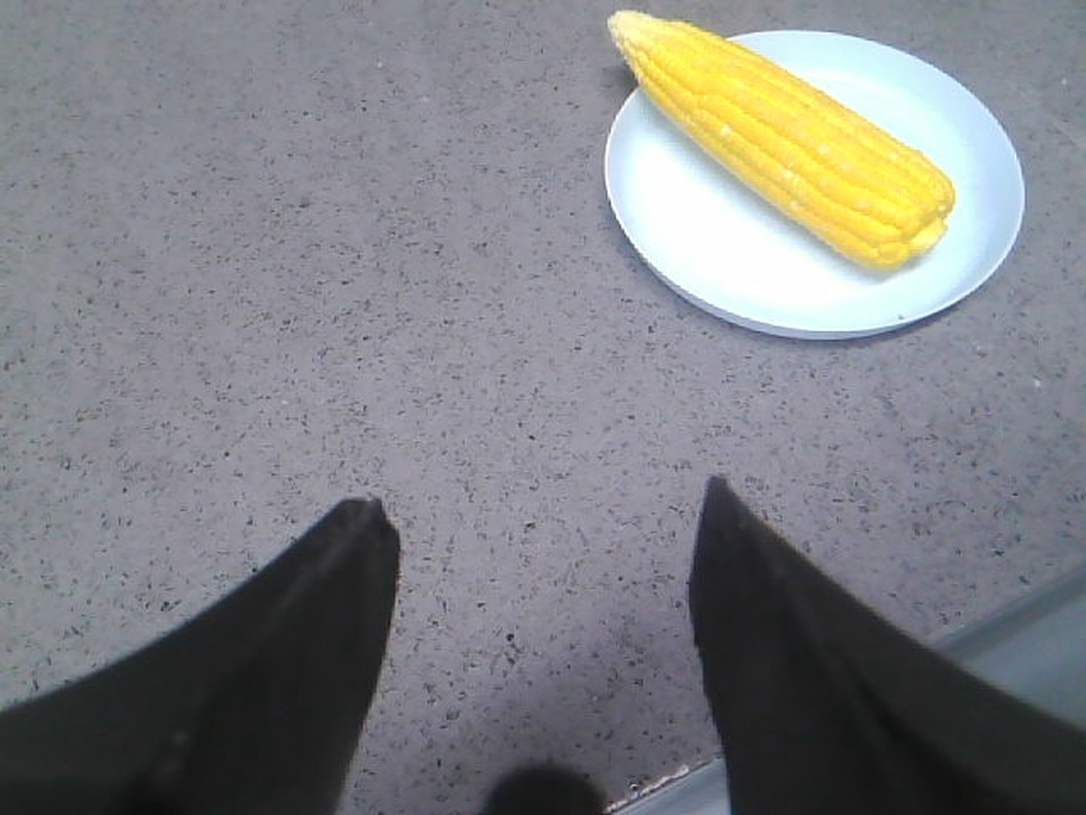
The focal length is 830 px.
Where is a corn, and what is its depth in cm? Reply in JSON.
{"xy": [869, 194], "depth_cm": 34.0}
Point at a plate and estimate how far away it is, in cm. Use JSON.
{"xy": [715, 241], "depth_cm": 38.0}
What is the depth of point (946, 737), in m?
0.066
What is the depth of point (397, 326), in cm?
36.9
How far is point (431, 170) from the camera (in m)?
0.417
